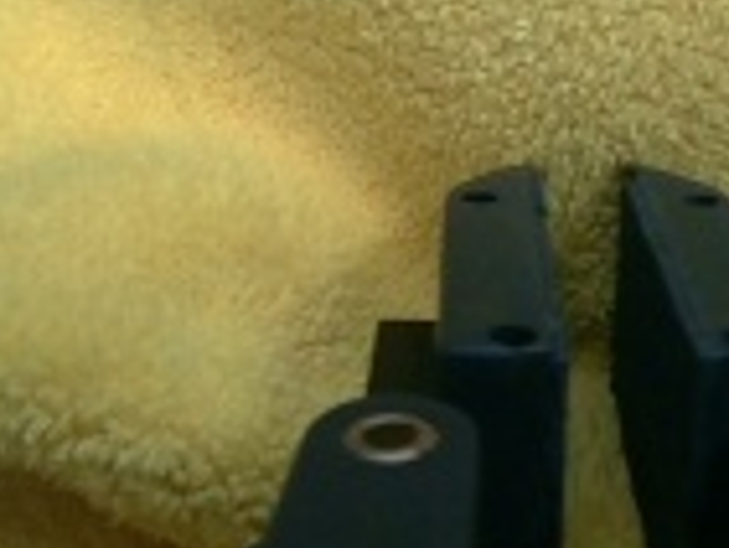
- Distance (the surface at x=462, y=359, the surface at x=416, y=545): 0.7 in
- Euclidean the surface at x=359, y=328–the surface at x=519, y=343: 1.0 in
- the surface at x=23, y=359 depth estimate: 3.5 in
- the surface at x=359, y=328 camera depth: 4.0 in
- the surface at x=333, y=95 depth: 4.4 in
